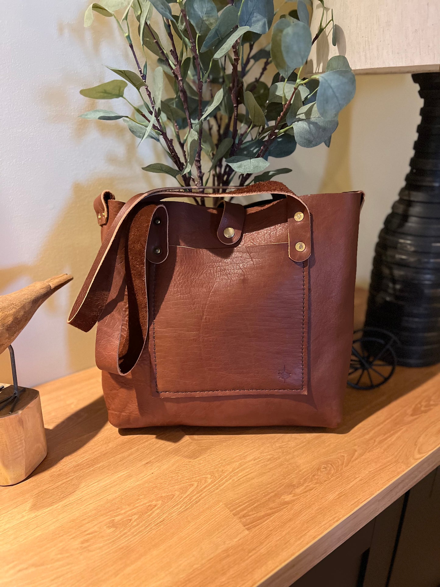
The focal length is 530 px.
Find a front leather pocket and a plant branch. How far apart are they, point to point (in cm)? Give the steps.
Front leather pocket: at (229, 322), depth ~ 69.9 cm
Plant branch: at (200, 97), depth ~ 74.1 cm
Difference across the image ~ 31.4 cm
Depth difference = 74.1 - 69.9 = 4.2 cm
Total distance = sqrt(difference across the image**2 + depth difference**2) = sqrt(31.4**2 + 4.2**2) = 31.7 cm
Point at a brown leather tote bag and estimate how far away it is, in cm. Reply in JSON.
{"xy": [223, 308], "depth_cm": 69.6}
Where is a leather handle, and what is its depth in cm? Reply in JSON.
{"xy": [136, 267], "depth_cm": 68.0}
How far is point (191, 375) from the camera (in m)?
0.71
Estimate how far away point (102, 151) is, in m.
0.84
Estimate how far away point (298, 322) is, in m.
0.70
